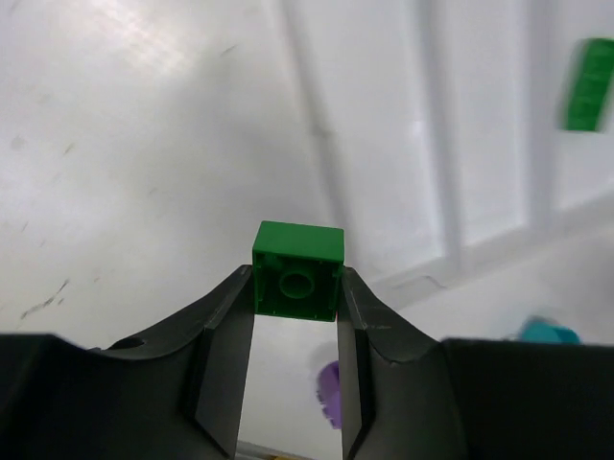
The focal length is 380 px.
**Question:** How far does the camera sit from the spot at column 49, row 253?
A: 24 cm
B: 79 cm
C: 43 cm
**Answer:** A

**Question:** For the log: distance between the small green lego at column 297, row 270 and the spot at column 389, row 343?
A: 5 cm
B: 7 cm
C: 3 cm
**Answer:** B

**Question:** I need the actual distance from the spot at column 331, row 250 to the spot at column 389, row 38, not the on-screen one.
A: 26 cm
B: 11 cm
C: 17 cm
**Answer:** C

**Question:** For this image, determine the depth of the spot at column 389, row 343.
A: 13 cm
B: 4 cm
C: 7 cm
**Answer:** C

